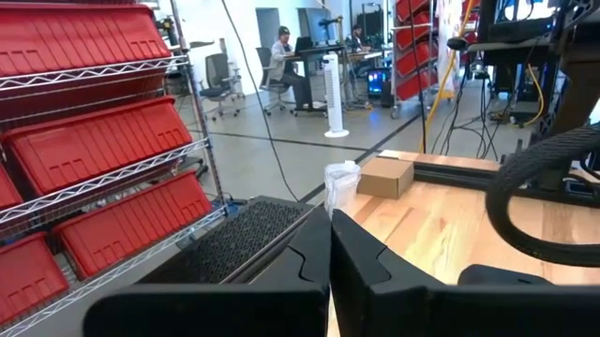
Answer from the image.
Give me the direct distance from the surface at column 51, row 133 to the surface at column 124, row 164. Estimated: 22 centimeters.
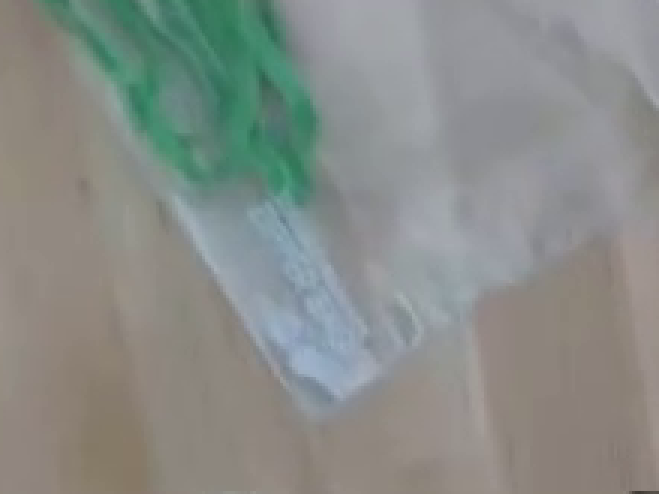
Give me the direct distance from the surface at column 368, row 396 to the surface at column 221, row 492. Estimated: 4 centimeters.
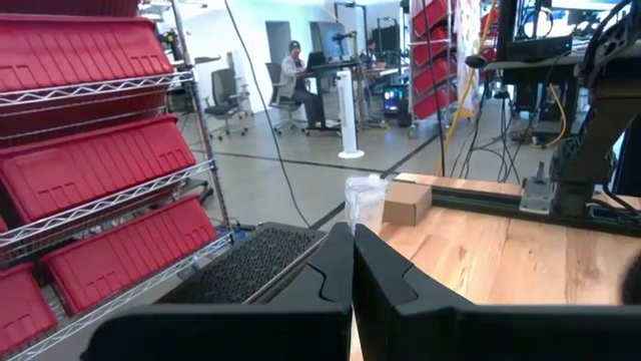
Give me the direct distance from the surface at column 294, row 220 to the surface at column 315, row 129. Estimated: 293 centimeters.
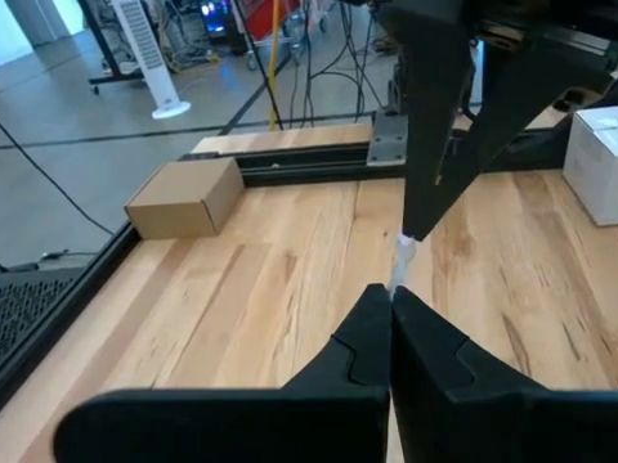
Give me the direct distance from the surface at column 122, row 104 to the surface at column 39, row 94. Estimated: 144 centimeters.
